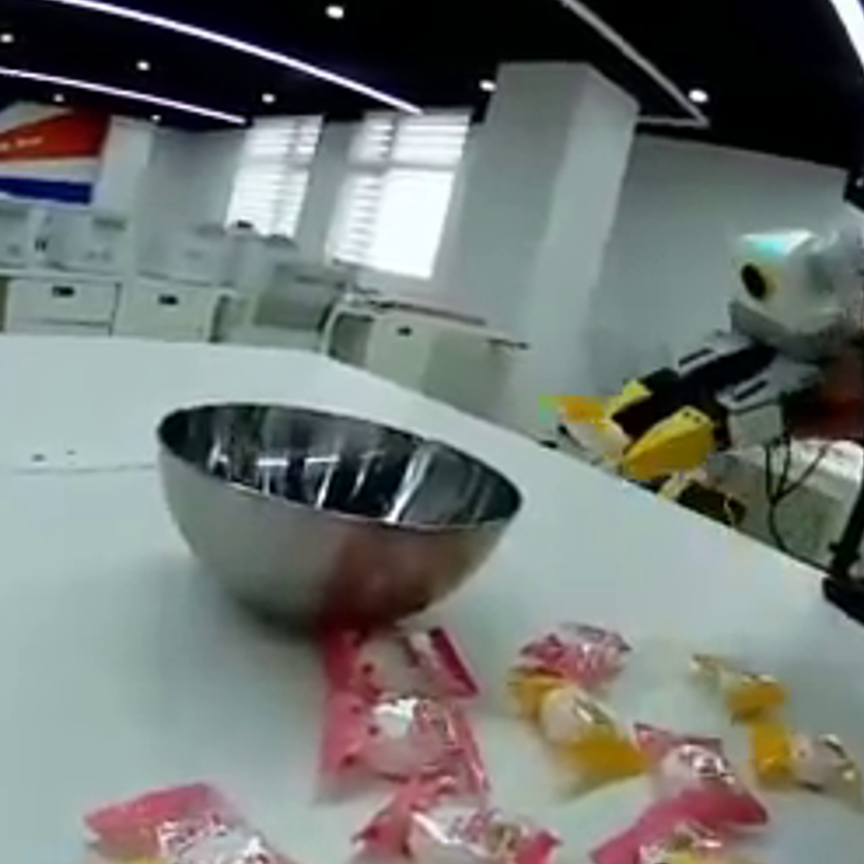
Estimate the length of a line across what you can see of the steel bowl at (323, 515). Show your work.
Actual size ≈ 16.2 cm
Edge pixels: (164, 499), (497, 540)
Size in pixels = √((497 - 164)² + (540 - 499)²) = 336 px
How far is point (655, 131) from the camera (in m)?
4.834
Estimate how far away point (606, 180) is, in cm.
427.4
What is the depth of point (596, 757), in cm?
32.1
